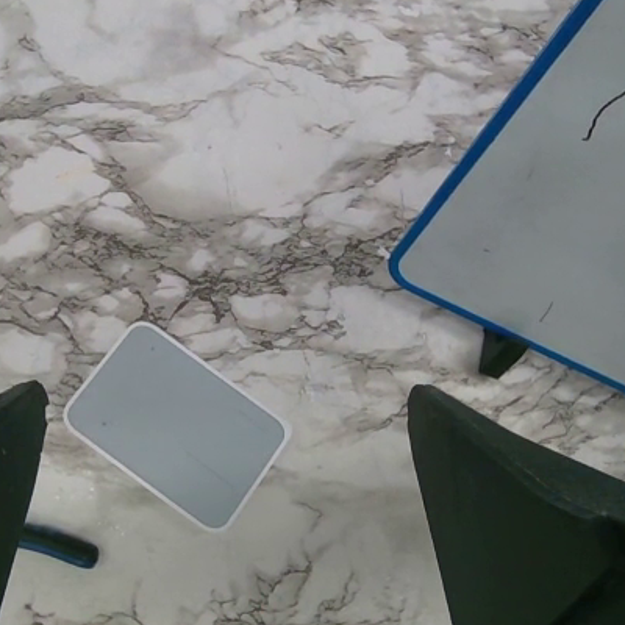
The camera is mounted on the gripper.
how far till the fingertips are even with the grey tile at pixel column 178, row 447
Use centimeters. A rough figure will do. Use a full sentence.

In the pointing direction, the distance still to close between the jaws and the grey tile at pixel column 178, row 447 is 7 cm.

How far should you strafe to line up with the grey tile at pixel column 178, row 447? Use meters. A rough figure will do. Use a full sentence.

With respect to the gripper tips, the lateral displacement of the grey tile at pixel column 178, row 447 is 0.03 m left.

